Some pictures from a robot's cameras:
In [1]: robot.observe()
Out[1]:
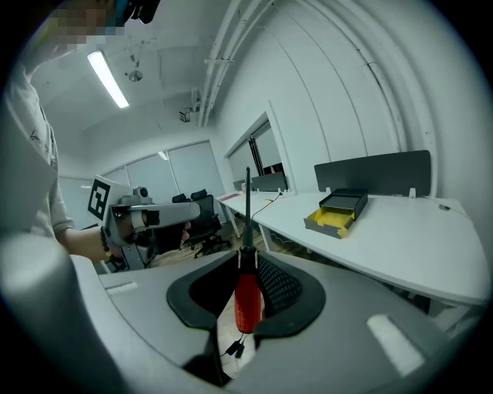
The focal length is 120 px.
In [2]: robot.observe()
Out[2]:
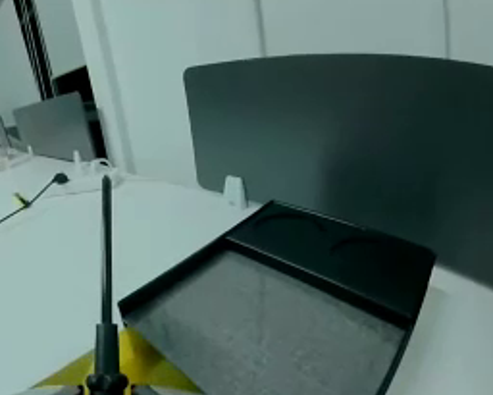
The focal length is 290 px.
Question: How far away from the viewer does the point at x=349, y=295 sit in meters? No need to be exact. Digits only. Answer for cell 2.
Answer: 0.3

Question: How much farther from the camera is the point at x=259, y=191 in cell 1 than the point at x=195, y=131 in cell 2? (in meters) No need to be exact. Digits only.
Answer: 1.4

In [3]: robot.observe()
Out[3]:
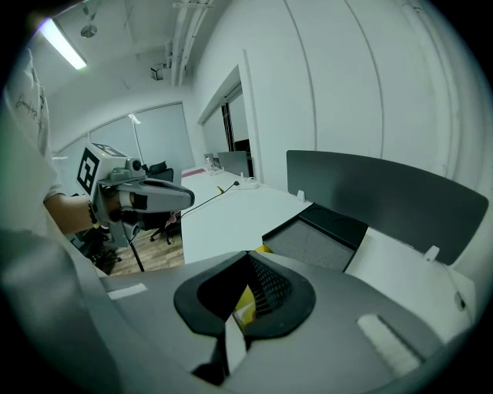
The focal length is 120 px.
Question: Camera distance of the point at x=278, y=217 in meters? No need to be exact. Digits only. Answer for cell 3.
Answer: 0.5

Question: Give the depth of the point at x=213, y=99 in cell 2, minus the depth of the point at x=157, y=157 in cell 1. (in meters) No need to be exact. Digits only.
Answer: -1.9

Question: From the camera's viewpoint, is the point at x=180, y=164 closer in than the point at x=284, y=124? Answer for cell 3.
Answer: No.

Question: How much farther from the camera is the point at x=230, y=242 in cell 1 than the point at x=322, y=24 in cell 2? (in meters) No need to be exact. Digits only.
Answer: 1.5

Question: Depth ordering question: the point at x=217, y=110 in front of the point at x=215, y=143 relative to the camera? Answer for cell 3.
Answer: Yes.

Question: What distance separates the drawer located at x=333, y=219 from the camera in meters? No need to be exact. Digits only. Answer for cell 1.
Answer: 0.5

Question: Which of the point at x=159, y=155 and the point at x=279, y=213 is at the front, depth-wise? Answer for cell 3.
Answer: point at x=279, y=213

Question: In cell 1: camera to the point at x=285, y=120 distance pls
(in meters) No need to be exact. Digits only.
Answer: 1.1

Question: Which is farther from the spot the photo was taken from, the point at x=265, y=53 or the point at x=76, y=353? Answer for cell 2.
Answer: point at x=265, y=53

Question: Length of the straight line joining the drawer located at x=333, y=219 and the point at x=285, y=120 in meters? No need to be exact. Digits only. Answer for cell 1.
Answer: 1.1

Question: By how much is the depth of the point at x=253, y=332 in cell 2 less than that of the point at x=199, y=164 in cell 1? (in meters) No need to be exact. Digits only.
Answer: 2.7

